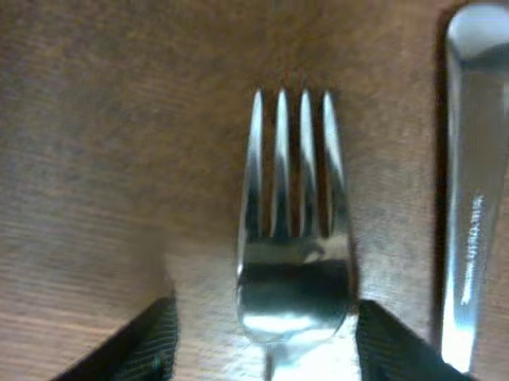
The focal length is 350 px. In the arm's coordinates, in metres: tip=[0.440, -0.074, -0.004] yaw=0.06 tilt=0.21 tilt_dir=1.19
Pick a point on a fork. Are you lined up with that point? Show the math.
Fork: pixel (295, 300)
Going straight down, the gripper lands at: (262, 315)
Gap right in the picture ≈ 0.008 m
Gap up in the picture ≈ 0.009 m
Picture right, in the arm's axes = (cos(yaw), sin(yaw)) = (cos(0.06), sin(0.06)) = (0.998, 0.060)
Picture up, in the arm's axes = (-sin(yaw), cos(yaw)) = (-0.060, 0.998)
Move = gap right × picture right + gap up × picture up = 0.008 × (0.998, 0.060) + 0.009 × (-0.060, 0.998) = (0.007, 0.009) m
New position = tip + move = (0.440, -0.074) + (0.007, 0.009) = (0.447, -0.065) m
Length of the move = √(0.007² + 0.009²) = 0.011 m
Lined up (within 0.02 m)? 0.011 < 0.02, so yes
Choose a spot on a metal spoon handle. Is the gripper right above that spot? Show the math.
Metal spoon handle: pixel (486, 30)
Going straight down, the gripper lands at: (262, 315)
Gap right in the picture ≈ 0.055 m
Gap up in the picture ≈ 0.075 m
Picture right, in the arm's axes = (cos(yaw), sin(yaw)) = (cos(0.06), sin(0.06)) = (0.998, 0.060)
Picture up, in the arm's axes = (-sin(yaw), cos(yaw)) = (-0.060, 0.998)
Move = gap right × picture right + gap up × picture up = 0.055 × (0.998, 0.060) + 0.075 × (-0.060, 0.998) = (0.050, 0.078) m
New position = tip + move = (0.440, -0.074) + (0.050, 0.078) = (0.490, 0.004) m
Length of the move = √(0.050² + 0.078²) = 0.093 m
Lined up (within 0.02 m)? 0.093 ≥ 0.02, so no
